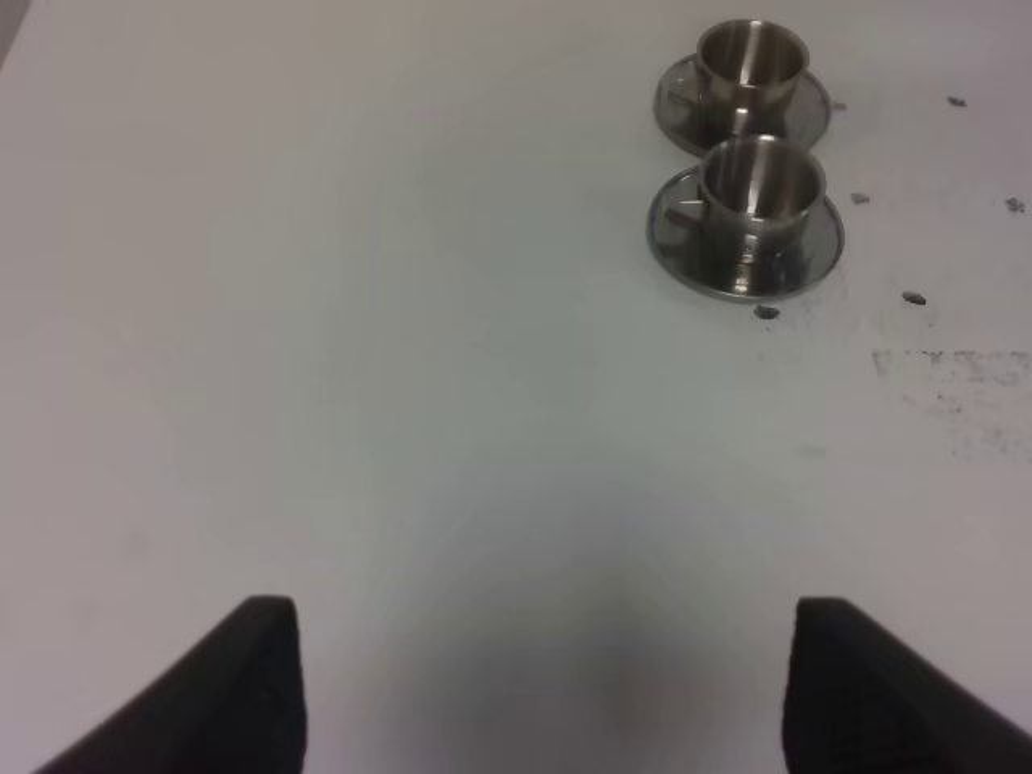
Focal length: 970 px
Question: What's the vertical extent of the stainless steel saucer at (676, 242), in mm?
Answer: 20 mm

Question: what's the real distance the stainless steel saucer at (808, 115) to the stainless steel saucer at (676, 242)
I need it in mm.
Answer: 121 mm

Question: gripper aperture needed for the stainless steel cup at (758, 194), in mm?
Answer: 56 mm

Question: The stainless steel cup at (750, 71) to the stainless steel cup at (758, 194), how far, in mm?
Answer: 89 mm

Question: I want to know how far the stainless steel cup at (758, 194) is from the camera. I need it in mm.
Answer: 468 mm

